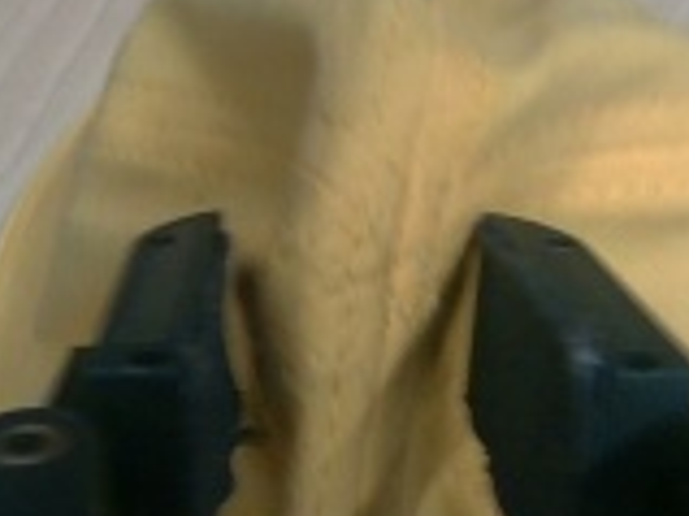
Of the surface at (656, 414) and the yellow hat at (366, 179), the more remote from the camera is the yellow hat at (366, 179).
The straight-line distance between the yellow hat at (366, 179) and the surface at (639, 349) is 4 cm.
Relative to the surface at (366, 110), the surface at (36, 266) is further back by 12 cm.
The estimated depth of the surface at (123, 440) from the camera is 8 cm.
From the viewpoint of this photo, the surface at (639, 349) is 8 cm away.
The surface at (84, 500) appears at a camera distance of 6 cm.
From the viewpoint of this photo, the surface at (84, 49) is 25 cm away.
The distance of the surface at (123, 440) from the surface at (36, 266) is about 16 cm.
